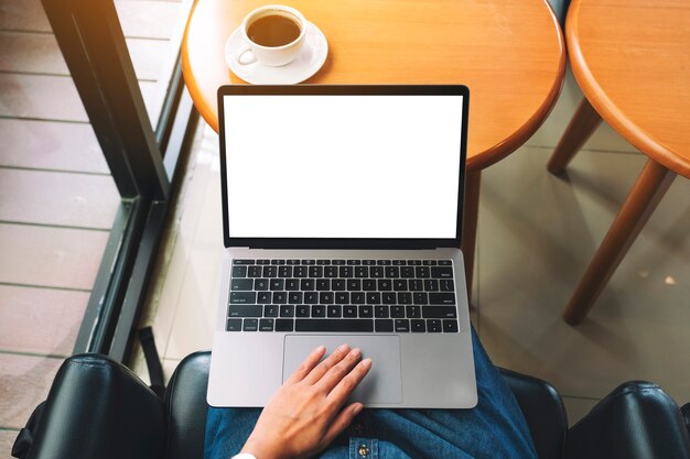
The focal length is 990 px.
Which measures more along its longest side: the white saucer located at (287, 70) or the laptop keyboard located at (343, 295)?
The laptop keyboard
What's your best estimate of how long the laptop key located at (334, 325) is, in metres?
0.10 m
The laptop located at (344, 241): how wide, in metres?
0.29 m
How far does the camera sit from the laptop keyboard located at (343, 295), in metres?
1.25 m
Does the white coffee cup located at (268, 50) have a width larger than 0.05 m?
Yes
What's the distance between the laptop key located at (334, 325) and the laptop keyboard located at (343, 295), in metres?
0.04 m
